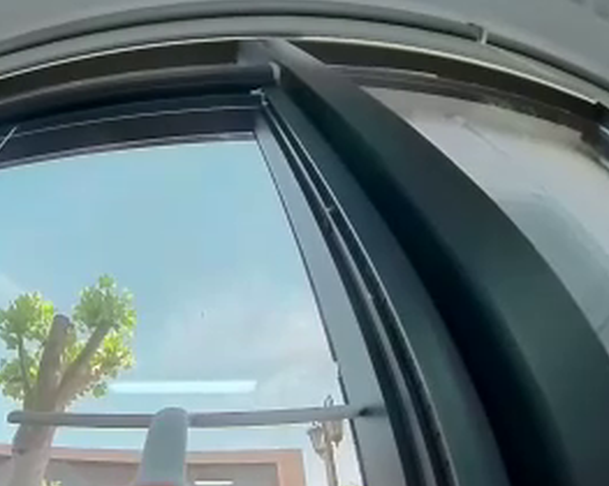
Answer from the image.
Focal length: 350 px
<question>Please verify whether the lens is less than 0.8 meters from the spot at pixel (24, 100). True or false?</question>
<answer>True.</answer>
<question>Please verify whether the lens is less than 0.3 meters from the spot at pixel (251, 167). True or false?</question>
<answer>False.</answer>
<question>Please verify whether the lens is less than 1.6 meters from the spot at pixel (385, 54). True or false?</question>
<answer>True.</answer>
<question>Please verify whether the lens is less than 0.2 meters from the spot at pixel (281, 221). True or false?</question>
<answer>False.</answer>
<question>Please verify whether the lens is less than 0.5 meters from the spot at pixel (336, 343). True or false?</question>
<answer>True.</answer>
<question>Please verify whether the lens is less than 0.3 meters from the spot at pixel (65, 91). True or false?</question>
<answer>False.</answer>
